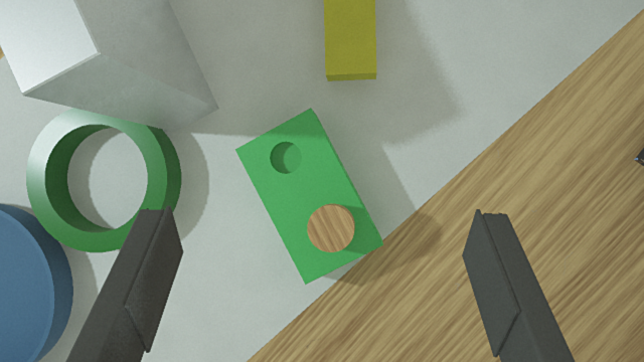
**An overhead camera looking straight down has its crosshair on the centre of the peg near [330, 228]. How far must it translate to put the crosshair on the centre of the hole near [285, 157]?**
53 mm.

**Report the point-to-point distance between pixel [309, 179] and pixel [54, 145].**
183 mm.

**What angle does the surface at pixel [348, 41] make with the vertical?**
90°.

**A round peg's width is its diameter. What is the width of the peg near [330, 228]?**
28 mm.

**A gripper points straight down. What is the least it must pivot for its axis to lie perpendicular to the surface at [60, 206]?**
90°.

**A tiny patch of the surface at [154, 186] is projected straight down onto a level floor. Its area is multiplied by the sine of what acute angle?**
90°.

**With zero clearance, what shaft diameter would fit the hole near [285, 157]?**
21 mm.

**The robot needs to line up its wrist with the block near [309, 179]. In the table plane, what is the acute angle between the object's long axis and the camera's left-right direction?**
62°.

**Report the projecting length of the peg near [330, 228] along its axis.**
17 mm.

